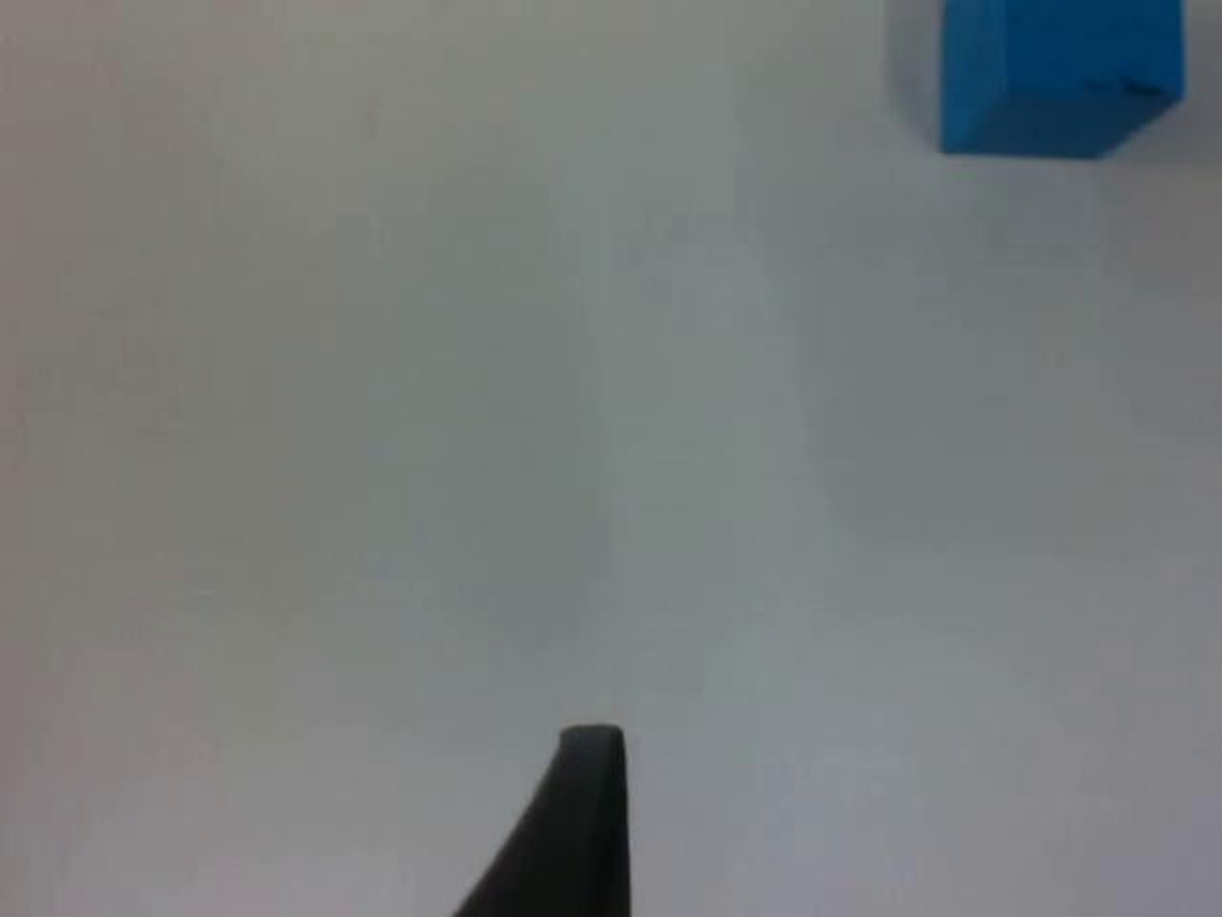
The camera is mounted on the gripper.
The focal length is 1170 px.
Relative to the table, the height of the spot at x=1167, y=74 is 5.1 cm.
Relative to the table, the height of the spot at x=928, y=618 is 0.0 cm.
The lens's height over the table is 33.3 cm.
